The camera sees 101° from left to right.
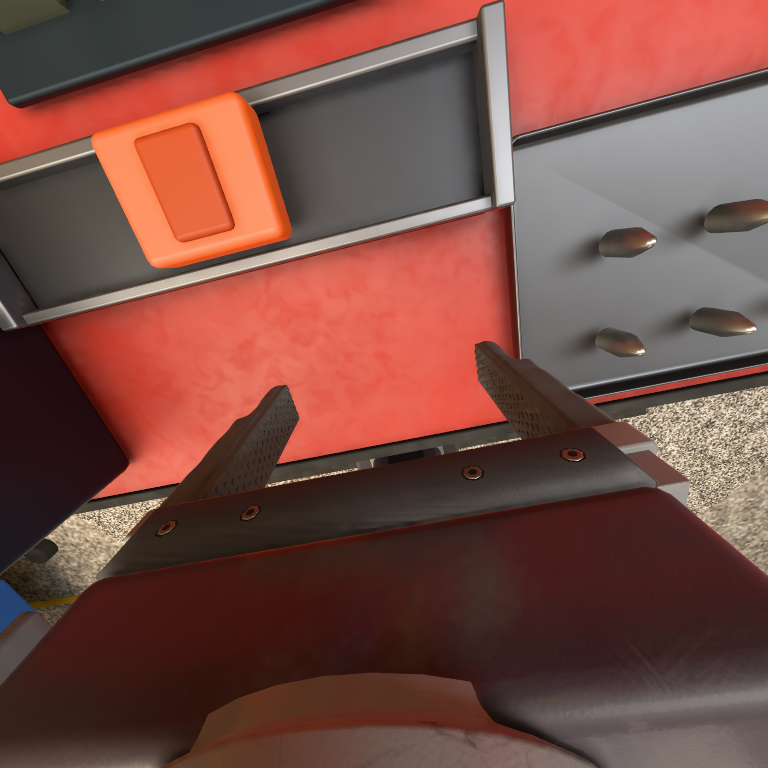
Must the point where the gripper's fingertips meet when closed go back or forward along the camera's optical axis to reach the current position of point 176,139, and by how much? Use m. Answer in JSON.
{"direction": "forward", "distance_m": 0.034}

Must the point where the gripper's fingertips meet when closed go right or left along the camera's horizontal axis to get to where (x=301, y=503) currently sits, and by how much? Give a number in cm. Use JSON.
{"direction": "left", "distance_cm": 1.8}

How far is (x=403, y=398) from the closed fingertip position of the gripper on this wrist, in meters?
0.22

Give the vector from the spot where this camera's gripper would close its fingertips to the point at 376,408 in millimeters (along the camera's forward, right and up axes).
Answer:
(221, -9, -33)

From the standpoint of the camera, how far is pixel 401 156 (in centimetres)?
28.0

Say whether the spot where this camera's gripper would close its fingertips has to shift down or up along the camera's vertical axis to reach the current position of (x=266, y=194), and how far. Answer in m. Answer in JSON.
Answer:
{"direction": "up", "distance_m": 0.144}

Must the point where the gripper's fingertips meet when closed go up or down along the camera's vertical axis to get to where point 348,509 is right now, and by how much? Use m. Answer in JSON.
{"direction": "down", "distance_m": 0.027}

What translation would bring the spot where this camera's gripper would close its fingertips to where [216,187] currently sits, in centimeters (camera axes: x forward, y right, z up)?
(4.7, -12.4, 14.5)

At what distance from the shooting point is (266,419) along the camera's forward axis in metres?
0.15

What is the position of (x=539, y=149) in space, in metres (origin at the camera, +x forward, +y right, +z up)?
(0.296, 0.147, 0.222)

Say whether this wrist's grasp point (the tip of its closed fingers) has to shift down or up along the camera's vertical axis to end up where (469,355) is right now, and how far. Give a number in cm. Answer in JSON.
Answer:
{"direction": "up", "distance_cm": 3.4}

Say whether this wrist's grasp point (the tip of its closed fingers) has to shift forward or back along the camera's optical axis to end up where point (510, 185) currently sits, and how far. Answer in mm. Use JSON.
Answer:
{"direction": "forward", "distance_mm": 76}

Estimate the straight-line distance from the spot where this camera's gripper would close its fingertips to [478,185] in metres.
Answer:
0.23

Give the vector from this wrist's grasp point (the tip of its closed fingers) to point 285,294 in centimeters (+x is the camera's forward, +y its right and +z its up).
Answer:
(16.6, -11.0, 10.0)

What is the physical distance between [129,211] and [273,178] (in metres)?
0.11

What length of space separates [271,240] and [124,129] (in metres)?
0.12

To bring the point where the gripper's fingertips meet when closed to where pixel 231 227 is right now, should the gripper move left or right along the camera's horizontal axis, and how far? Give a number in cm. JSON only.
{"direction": "left", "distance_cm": 11.8}

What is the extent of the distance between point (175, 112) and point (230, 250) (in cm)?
9.1

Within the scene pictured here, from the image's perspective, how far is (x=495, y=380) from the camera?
0.15 m

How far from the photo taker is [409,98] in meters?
0.26
